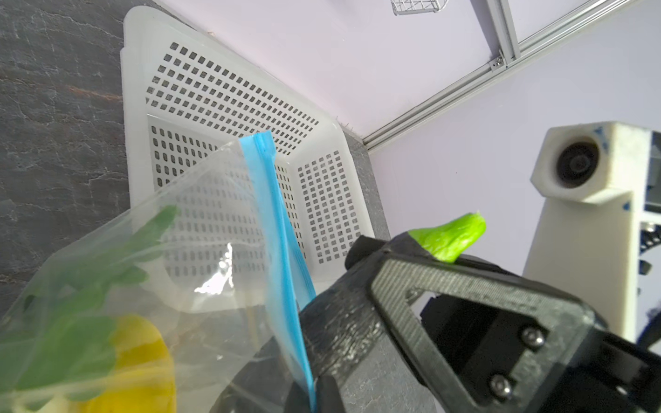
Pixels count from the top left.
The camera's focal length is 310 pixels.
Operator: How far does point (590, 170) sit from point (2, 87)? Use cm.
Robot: about 41.6 cm
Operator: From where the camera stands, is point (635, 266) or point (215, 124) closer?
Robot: point (635, 266)
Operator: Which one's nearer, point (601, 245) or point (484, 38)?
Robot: point (601, 245)
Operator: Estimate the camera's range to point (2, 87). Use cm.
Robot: about 25.4 cm
